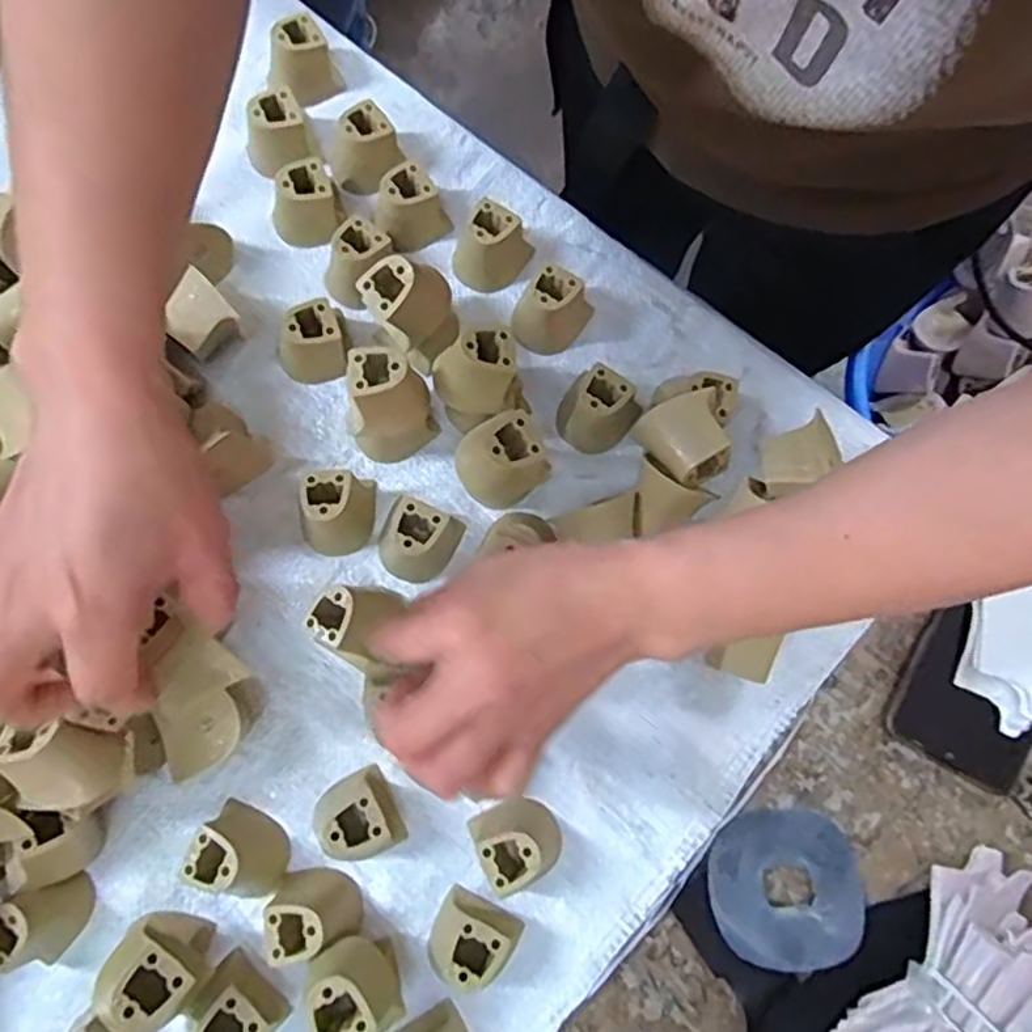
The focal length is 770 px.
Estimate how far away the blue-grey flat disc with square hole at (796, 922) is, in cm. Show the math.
Edges: (796, 806), (796, 975)
True size: about 9.1 cm
Apparent size = 975 - 806 = 169 px
Depth = focal length * true size / apparent size = 770 * 9.1 / 169 = 41.5 cm
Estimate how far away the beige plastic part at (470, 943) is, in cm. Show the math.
Edges: (490, 902), (447, 983)
True size: about 4.8 cm
Apparent size = sqrt((490 - 447)^2 + (983 - 902)^2) = 92 px
Depth = focal length * true size / apparent size = 770 * 4.8 / 92 = 40.2 cm
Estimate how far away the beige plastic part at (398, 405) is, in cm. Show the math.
Edges: (388, 347), (388, 464)
True size: about 6.6 cm
Apparent size = 464 - 347 = 117 px
Depth = focal length * true size / apparent size = 770 * 6.6 / 117 = 43.4 cm
